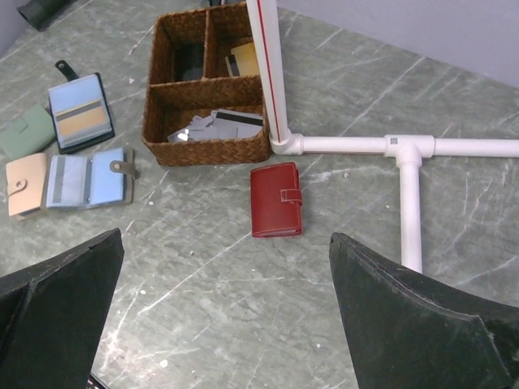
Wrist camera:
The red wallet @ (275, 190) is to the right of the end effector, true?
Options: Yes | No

Yes

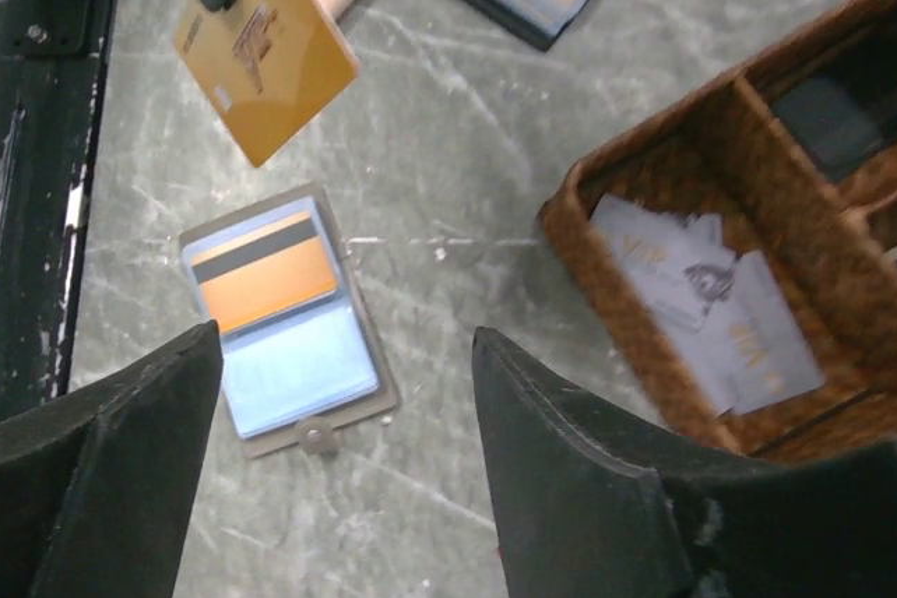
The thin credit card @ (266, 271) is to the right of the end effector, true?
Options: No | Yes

No

